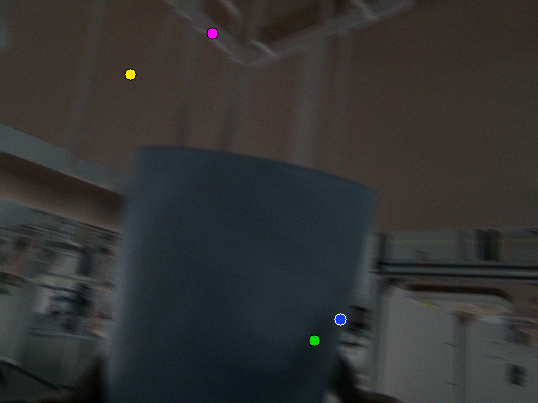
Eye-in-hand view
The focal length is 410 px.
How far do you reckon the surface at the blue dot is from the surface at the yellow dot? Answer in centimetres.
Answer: 32.6
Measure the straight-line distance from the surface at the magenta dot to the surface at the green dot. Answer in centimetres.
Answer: 24.8
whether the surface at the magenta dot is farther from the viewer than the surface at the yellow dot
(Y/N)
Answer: N
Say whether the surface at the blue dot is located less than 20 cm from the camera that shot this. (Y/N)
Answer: Y
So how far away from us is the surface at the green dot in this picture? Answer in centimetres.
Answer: 10.6
